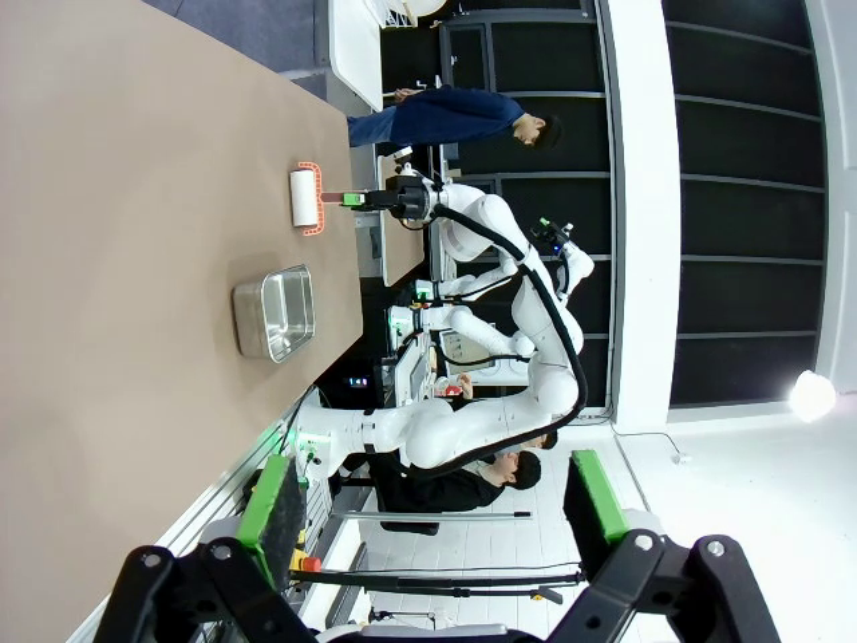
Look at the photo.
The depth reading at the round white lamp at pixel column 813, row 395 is 3.599 metres.
